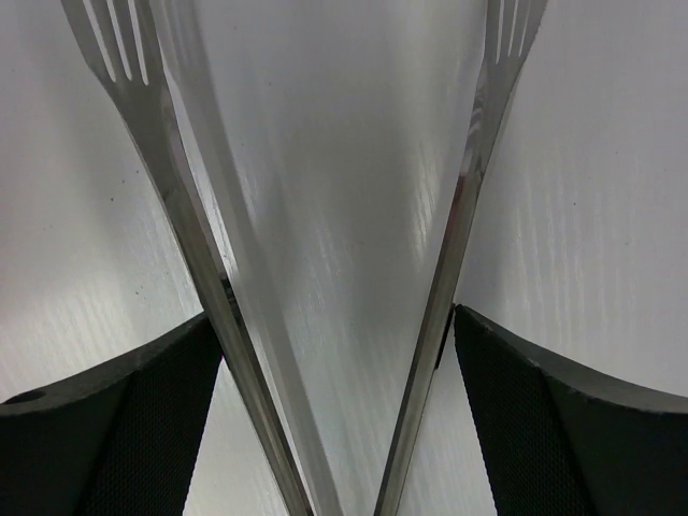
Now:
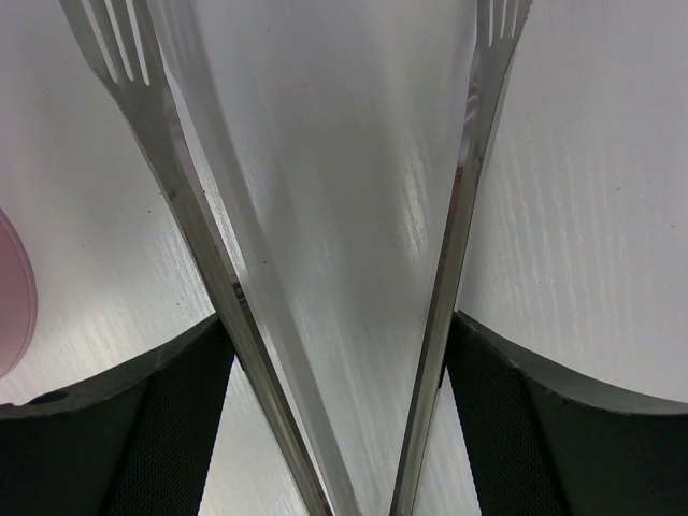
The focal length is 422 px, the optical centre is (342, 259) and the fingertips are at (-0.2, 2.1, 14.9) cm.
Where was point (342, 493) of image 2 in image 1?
[325, 494]
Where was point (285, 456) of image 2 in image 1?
[268, 456]
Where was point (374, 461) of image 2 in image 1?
[360, 461]
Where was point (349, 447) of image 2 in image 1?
[335, 447]
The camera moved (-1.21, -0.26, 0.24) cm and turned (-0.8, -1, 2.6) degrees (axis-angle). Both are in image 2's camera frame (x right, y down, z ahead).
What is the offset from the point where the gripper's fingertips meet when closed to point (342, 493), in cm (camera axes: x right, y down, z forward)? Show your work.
Match in image 1: (325, 494)
Lens distortion: small
With the camera's turn undone = (325, 494) rotated by (0.8, 1, -2.6) degrees = (343, 487)
Shift in y = 487 - 493 = -6 px, too small to triangulate
Depth by eye: about 17.6 cm
Right of the camera = (x - centre x) * depth / focal length = (342 - 342) * 17.6 / 422 = 0.0 cm
Down from the camera = (y - centre y) * depth / focal length = (493 - 259) * 17.6 / 422 = 9.8 cm
Offset = (right, down, depth) - fingertips = (0.0, 9.8, 17.6) - (-0.2, 2.1, 14.9) = (0.2, 7.7, 2.7) cm
Between the fingers? no
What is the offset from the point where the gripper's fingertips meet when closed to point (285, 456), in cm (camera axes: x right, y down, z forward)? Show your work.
Match in image 1: (268, 456)
Lens distortion: small
With the camera's turn undone = (268, 456) rotated by (0.8, 1, -2.6) degrees = (285, 451)
Shift in y = 451 - 456 = -5 px, too small to triangulate
Depth by eye: about 17.1 cm
Right of the camera = (x - centre x) * depth / focal length = (285 - 342) * 17.1 / 422 = -2.3 cm
Down from the camera = (y - centre y) * depth / focal length = (456 - 259) * 17.1 / 422 = 8.0 cm
Offset = (right, down, depth) - fingertips = (-2.3, 8.0, 17.1) - (-0.2, 2.1, 14.9) = (-2.1, 5.9, 2.2) cm
Between the fingers? no
